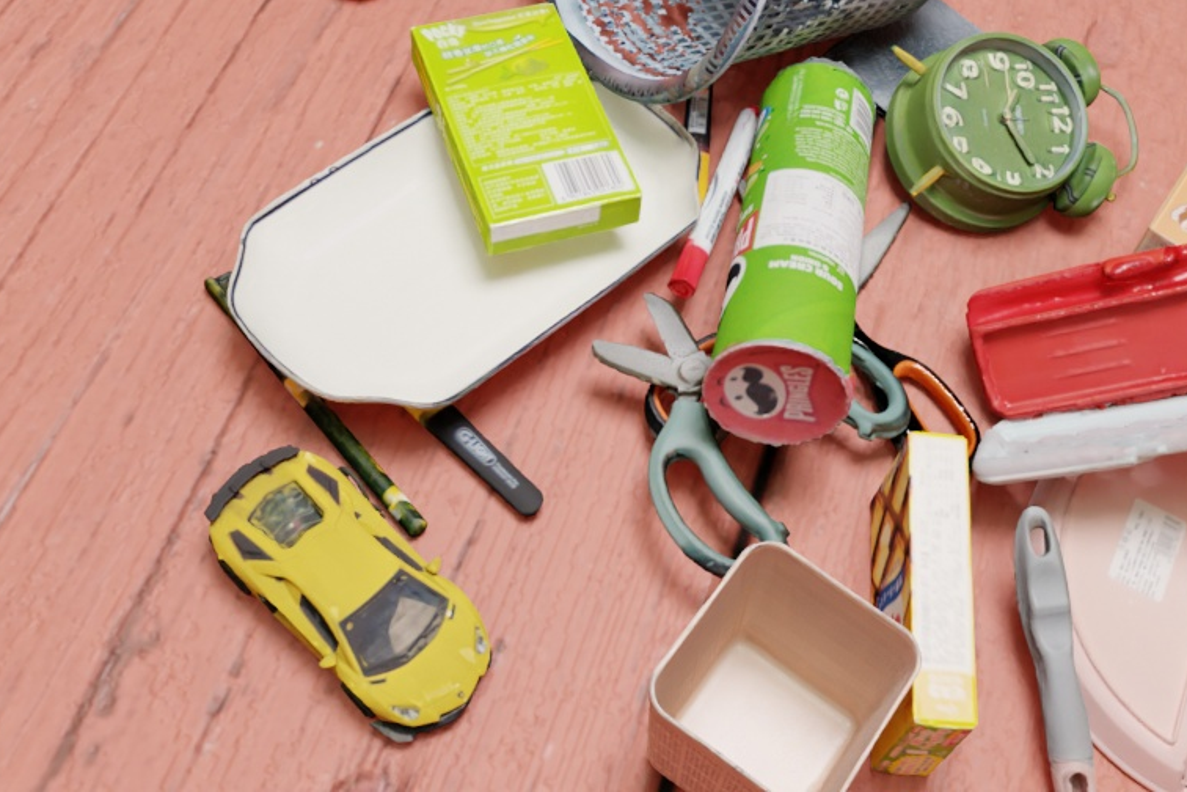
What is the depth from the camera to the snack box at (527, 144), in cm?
79.5
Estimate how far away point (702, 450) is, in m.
0.72
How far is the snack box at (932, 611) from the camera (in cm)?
68.6
